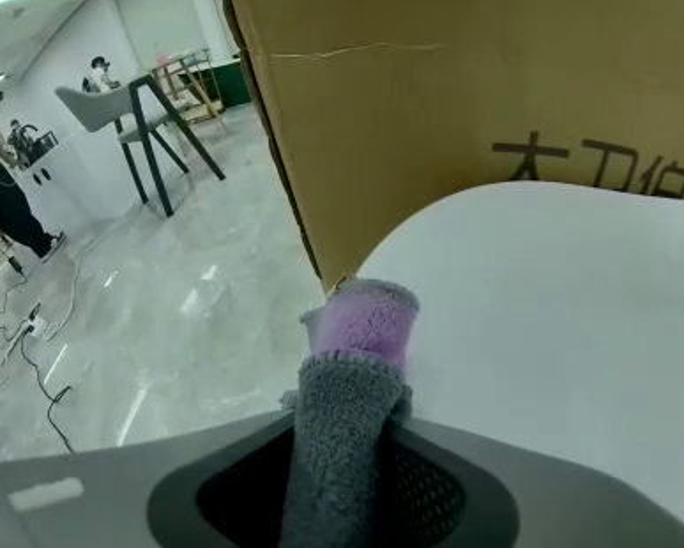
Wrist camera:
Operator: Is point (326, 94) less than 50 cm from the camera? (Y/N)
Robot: Y.
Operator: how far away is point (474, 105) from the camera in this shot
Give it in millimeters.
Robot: 198 mm.
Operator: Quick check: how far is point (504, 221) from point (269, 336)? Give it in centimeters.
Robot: 56.8 cm.
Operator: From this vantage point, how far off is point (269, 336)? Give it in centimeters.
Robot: 63.0 cm.
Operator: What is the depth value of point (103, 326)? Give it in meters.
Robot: 0.759 m.
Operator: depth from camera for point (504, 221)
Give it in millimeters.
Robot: 195 mm.
